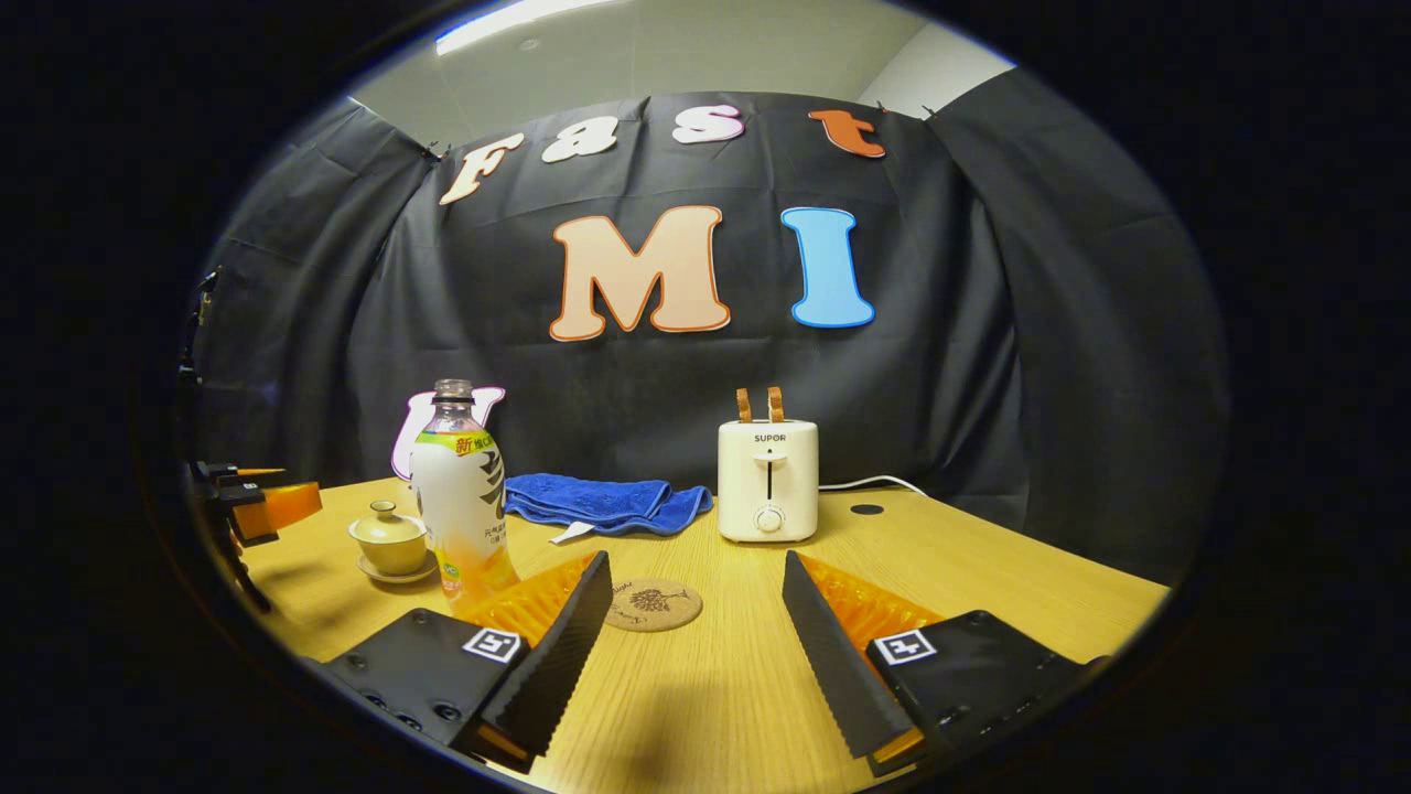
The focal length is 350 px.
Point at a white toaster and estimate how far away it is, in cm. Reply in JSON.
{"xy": [766, 453], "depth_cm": 41.7}
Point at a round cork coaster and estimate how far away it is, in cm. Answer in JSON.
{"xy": [654, 604], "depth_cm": 27.2}
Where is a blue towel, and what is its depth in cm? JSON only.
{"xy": [546, 497], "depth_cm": 51.1}
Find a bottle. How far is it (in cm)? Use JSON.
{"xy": [458, 464], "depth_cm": 17.6}
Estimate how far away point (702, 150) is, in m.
0.653
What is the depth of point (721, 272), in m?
0.658
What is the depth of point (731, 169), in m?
0.648
